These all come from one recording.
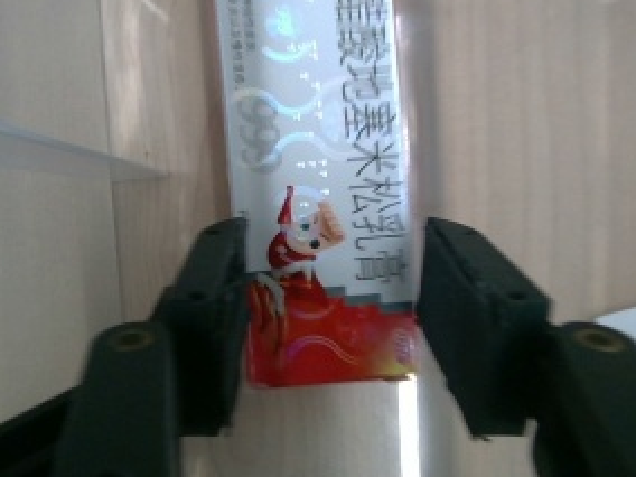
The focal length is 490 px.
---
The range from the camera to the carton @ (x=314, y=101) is 10.6 cm.
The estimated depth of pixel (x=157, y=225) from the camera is 13.2 cm.
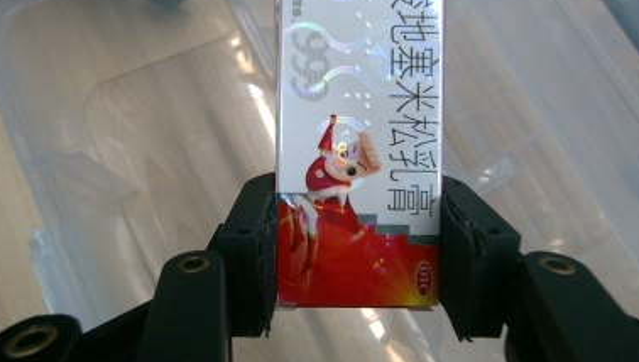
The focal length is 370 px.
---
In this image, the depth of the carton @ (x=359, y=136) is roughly 9.1 cm.
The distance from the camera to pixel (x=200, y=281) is 6.5 cm.
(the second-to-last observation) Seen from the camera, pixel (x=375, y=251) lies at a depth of 10.9 cm.
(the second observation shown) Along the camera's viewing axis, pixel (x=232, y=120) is 29.2 cm out.
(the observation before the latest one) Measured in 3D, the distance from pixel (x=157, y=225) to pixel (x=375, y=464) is 9.3 cm.
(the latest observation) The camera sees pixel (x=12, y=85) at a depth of 27.2 cm.
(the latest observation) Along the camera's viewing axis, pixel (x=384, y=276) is 9.1 cm out.
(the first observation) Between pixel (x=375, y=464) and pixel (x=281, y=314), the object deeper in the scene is pixel (x=375, y=464).
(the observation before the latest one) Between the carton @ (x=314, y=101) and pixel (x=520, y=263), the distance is 7.7 cm.
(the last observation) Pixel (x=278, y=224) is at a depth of 9.1 cm.
